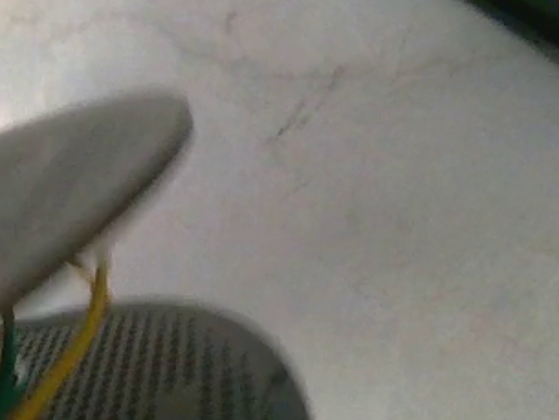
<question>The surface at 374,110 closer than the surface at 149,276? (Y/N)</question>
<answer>Y.</answer>
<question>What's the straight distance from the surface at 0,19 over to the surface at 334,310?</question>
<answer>Roughly 29.4 cm.</answer>
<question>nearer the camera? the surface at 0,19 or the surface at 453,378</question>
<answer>The surface at 453,378.</answer>
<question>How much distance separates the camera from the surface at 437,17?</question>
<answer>Roughly 24.4 cm.</answer>
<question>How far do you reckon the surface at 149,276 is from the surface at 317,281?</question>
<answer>Roughly 9.0 cm.</answer>
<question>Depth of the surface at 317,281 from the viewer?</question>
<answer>Roughly 26.2 cm.</answer>
